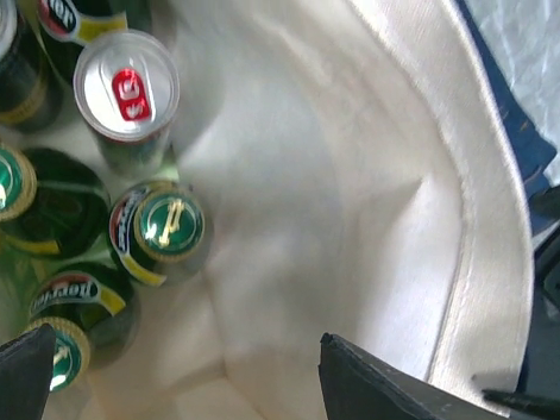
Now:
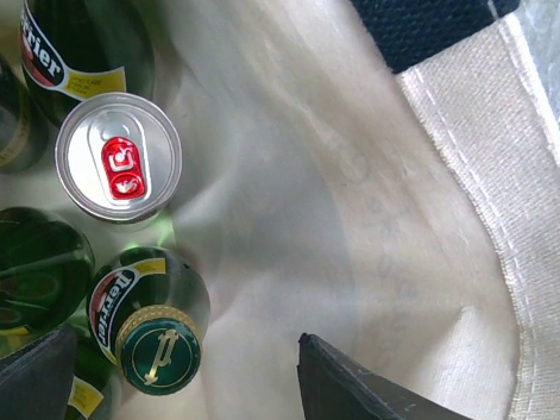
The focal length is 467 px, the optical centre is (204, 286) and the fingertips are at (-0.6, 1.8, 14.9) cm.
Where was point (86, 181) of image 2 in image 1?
[100, 110]
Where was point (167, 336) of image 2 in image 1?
[175, 206]
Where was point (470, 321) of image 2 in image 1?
[428, 186]
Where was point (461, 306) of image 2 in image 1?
[421, 176]
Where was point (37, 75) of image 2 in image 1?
[53, 27]
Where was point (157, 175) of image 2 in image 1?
[160, 101]
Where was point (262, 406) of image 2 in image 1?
[267, 318]
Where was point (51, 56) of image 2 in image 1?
[65, 5]
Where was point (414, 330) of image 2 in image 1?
[385, 207]
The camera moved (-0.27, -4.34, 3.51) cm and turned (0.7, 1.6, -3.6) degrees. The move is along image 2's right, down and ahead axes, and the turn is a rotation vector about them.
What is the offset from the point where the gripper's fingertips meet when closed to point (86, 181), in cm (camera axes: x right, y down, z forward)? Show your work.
Match in image 1: (100, 110)
Lens distortion: small
Corrected for the turn = (100, 110) rotated by (-0.7, -1.6, 3.6) degrees = (98, 109)
Disparity in y = 109 - 181 = -72 px
Pixels from centre = 109 - 286 = -177 px
Depth = (focal length * move down - pixels from centre * move ahead) / disparity = (467 * (-4.34) - (-177) * 3.51) / (-72) = (-2026.78 - (-621.27)) / (-72) = -1405.51 / (-72) = 19.5 cm
Right of the camera = (x - centre x) * depth / focal length = (86 - 204) * 19.5 / 467 = -4.9 cm
Down from the camera = (y - centre y) * depth / focal length = (181 - 286) * 19.5 / 467 = -4.4 cm
From the fingertips = (right, down, depth) - fingertips = (-4.9, -4.4, 19.5) - (-0.6, 1.8, 14.9) = (-4.3, -6.2, 4.6) cm
Between the fingers? no
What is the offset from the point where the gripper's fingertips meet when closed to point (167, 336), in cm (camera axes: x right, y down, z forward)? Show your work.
Match in image 1: (175, 206)
Lens distortion: small
Corrected for the turn = (175, 206) rotated by (-0.7, -1.6, 3.6) degrees = (167, 210)
Disparity in y = 210 - 336 = -126 px
Pixels from centre = 210 - 286 = -76 px
Depth = (focal length * move down - pixels from centre * move ahead) / disparity = (467 * (-4.34) - (-76) * 3.51) / (-126) = (-2026.78 - (-266.76)) / (-126) = -1760.02 / (-126) = 14.0 cm
Right of the camera = (x - centre x) * depth / focal length = (167 - 204) * 14.0 / 467 = -1.1 cm
Down from the camera = (y - centre y) * depth / focal length = (336 - 286) * 14.0 / 467 = 1.5 cm
From the fingertips = (right, down, depth) - fingertips = (-1.1, 1.5, 14.0) - (-0.6, 1.8, 14.9) = (-0.5, -0.3, -0.9) cm
Between the fingers? yes
